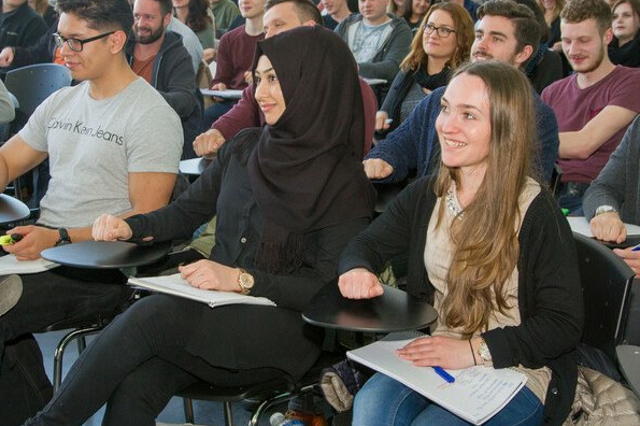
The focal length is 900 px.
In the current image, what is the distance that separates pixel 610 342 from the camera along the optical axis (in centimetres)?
182

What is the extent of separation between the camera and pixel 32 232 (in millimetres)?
2329

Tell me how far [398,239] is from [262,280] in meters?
0.32

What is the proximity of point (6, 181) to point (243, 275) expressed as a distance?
109 cm

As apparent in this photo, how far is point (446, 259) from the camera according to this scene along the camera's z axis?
196cm

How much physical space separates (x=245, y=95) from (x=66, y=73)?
0.93 metres

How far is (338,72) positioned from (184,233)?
0.62m

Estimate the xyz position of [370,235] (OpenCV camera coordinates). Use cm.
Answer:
(11, 5, 205)

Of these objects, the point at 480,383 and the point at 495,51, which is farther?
the point at 495,51

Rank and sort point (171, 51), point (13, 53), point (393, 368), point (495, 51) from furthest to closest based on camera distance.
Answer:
point (13, 53) → point (171, 51) → point (495, 51) → point (393, 368)

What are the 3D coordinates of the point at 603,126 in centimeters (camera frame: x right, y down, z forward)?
(98, -30, 319)

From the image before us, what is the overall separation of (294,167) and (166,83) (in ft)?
6.45

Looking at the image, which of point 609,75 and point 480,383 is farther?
point 609,75

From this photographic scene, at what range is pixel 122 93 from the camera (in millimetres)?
2572

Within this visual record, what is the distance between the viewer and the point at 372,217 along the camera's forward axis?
2269 millimetres

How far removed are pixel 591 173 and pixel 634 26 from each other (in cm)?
178

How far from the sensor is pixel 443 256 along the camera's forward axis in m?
1.97

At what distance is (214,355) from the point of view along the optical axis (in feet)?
6.41

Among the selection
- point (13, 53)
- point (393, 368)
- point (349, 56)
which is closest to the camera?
point (393, 368)

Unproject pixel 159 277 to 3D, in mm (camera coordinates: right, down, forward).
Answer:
(-367, 146, 2059)

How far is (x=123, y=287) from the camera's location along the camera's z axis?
2.41m

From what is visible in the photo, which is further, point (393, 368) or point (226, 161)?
point (226, 161)

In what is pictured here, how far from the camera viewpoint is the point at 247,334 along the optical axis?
197 centimetres
